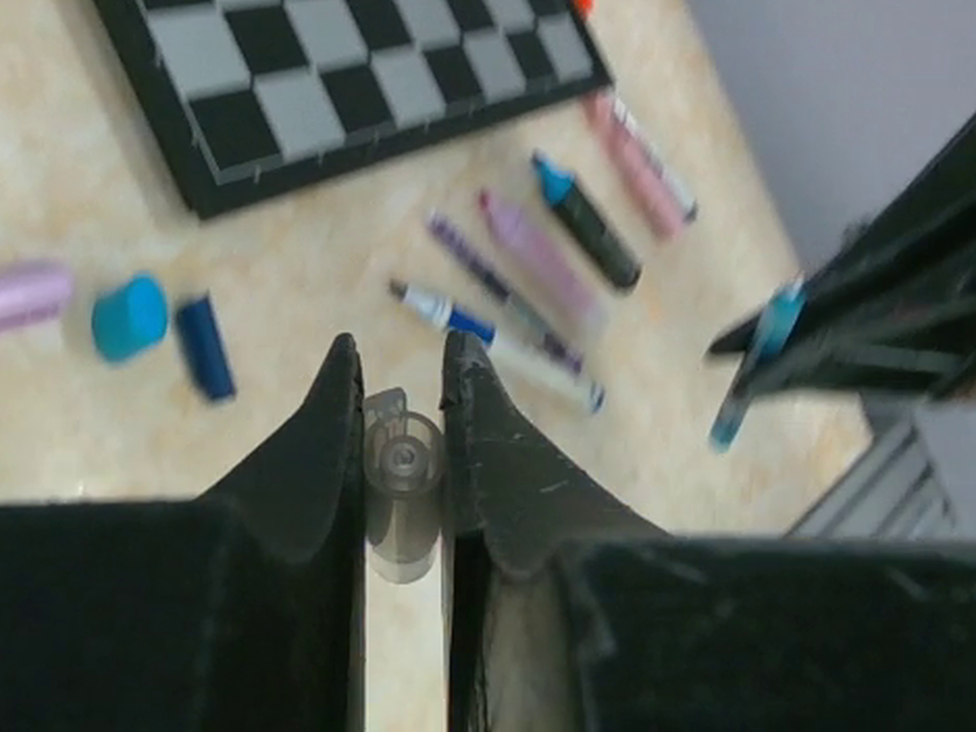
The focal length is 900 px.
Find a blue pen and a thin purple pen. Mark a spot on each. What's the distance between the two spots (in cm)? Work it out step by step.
Blue pen: pixel (777, 321), depth ≈ 29.3 cm
Thin purple pen: pixel (452, 238), depth ≈ 44.9 cm
Gap across the image ≈ 10.3 cm
Depth gap = 44.9 − 29.3 = 15.6 cm
Distance = √(gap across the image² + depth gap²) = √(10.3² + 15.6²) = 18.7 cm
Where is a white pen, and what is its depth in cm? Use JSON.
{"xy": [519, 360], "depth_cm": 44.3}
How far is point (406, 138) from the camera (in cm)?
43.0
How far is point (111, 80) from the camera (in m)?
0.363
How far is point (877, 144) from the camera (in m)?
0.698
